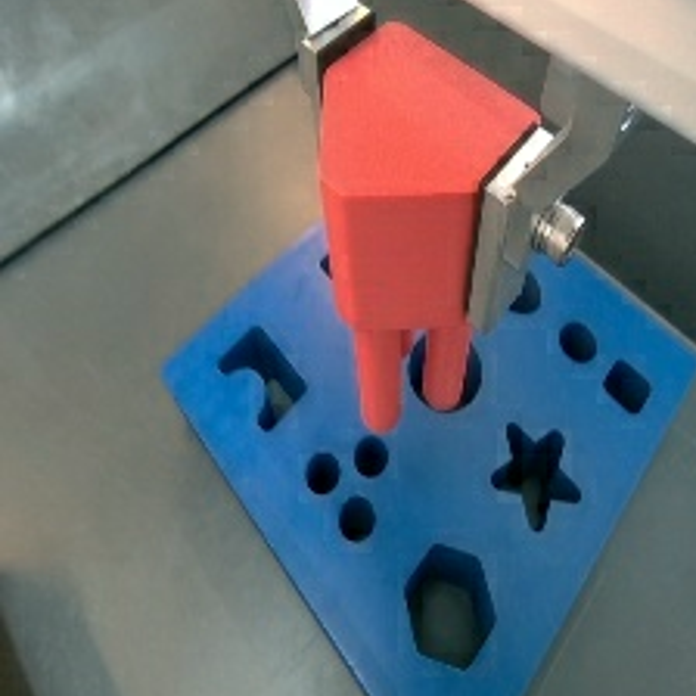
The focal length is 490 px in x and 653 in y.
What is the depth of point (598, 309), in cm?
30.2
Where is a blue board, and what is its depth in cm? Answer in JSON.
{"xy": [442, 557], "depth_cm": 25.1}
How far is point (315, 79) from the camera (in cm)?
13.0
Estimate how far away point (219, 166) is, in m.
0.43
